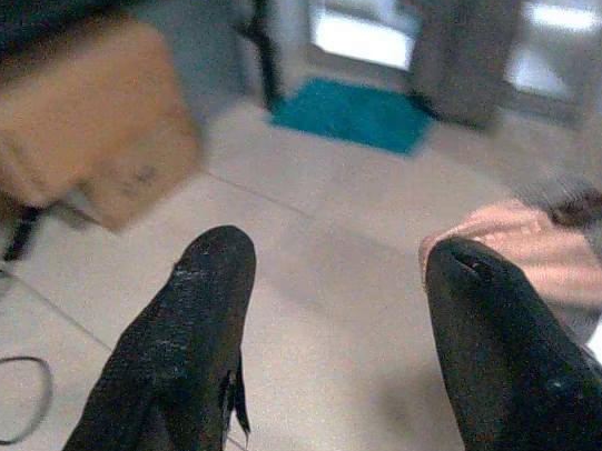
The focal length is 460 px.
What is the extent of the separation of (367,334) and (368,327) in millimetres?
16

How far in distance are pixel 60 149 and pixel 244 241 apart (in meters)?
0.96

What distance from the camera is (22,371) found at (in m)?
0.87

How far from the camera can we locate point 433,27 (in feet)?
3.60

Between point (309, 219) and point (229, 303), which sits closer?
point (229, 303)

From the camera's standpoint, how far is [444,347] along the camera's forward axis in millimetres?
92

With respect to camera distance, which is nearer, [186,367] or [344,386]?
[186,367]

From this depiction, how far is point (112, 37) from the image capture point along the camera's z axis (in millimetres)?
948

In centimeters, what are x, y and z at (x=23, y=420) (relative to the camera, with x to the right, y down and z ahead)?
(-51.0, 35.9, 82.2)

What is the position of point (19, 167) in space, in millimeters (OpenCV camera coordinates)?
(-557, -116, 876)

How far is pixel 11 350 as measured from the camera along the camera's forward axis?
0.90 m

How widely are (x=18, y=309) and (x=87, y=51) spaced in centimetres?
56.6

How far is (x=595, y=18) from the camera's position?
1.11 metres

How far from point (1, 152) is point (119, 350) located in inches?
38.45

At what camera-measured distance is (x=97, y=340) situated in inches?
35.57

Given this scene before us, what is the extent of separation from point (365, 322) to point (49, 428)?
620 millimetres

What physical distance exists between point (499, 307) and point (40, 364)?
39.71 inches

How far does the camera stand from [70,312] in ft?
3.08

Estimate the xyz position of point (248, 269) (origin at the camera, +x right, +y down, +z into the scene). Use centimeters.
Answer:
(-1.1, 0.9, 9.0)

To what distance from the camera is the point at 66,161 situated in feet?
3.02
